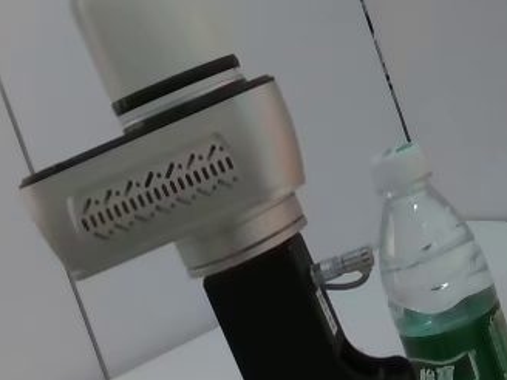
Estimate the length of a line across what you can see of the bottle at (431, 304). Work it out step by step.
Real span ≈ 5.9 cm
Edge pixels: (392, 317), (494, 284)
Span in pixels = √((494 - 392)² + (317 - 284)²) = 107 px
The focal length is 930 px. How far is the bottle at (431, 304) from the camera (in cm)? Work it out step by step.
Depth = focal length · real span / span in pixels = 930 · 5.9 / 107 = 51.3 cm
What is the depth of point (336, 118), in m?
1.06
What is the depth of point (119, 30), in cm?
39.3
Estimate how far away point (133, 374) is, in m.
0.90
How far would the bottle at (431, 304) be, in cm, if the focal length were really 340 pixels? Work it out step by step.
Depth = focal length · real span / span in pixels = 340 · 5.9 / 107 = 18.7 cm
